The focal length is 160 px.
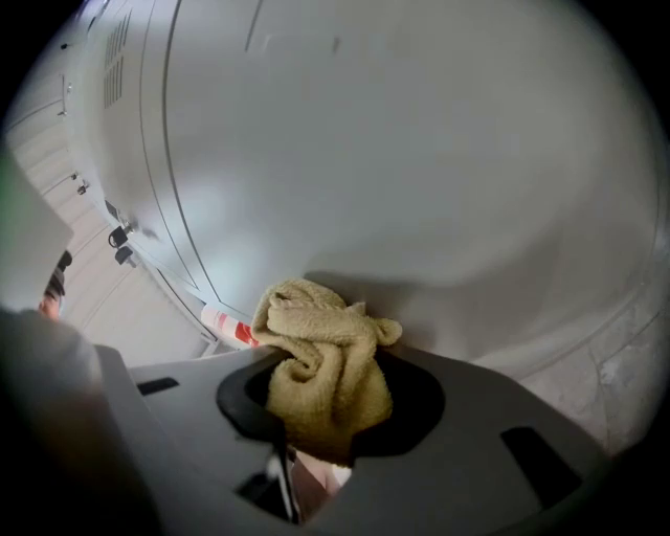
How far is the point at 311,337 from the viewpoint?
0.08 meters

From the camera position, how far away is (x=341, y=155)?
0.120 feet

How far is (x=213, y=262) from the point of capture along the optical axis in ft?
0.28

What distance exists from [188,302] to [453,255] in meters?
3.62

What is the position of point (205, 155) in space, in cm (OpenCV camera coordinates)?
(-4.8, -4.1, 4.2)

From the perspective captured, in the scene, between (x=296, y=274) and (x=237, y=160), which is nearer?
(x=237, y=160)

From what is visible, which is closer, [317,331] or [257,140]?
[257,140]

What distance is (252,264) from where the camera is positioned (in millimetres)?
77

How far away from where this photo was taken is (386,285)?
6.4 centimetres

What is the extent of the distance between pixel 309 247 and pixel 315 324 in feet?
0.14

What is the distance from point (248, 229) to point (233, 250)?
0.02 meters

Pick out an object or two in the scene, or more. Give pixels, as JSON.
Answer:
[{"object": "bunched yellow cloth", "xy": [320, 372]}]

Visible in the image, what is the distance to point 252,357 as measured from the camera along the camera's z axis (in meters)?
0.07

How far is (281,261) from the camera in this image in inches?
2.74

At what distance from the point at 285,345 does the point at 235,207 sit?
0.07 metres

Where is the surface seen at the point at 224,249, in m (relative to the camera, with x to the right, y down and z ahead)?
(-0.059, -0.008, 0.075)

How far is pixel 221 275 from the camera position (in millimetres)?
95

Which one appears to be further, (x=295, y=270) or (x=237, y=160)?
(x=295, y=270)
